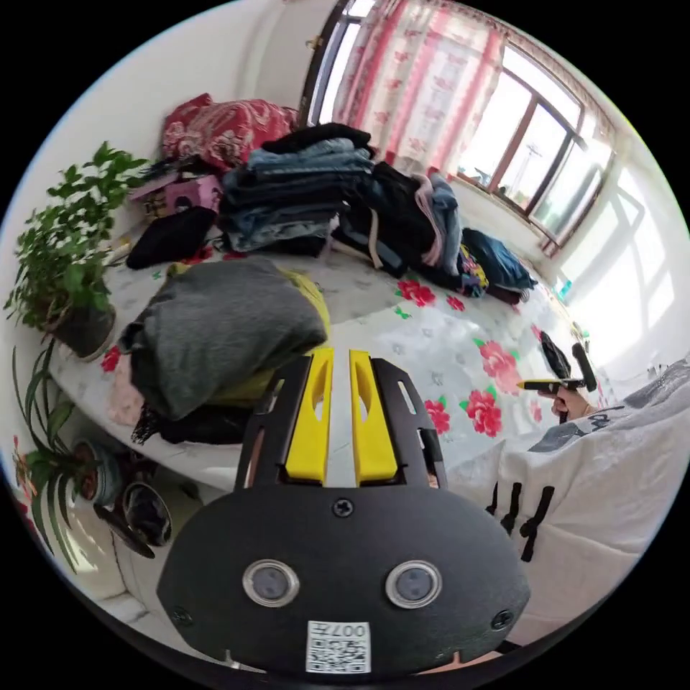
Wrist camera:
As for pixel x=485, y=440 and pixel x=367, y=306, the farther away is pixel x=367, y=306.
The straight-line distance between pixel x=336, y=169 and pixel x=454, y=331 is 58.7 cm.
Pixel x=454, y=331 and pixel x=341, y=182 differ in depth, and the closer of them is pixel x=341, y=182.
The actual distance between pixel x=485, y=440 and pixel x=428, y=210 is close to 63.6 cm.
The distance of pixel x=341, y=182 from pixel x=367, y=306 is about 36.3 cm.
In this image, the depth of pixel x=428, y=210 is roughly 47.0 cm.
